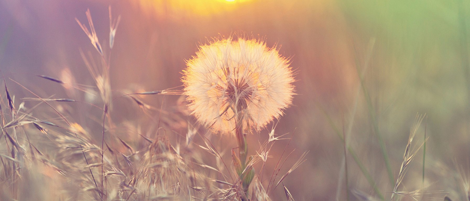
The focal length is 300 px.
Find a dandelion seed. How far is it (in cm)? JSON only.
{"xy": [238, 84], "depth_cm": 19.9}
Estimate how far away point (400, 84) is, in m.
0.284
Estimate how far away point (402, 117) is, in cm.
27.5
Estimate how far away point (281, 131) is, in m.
0.287
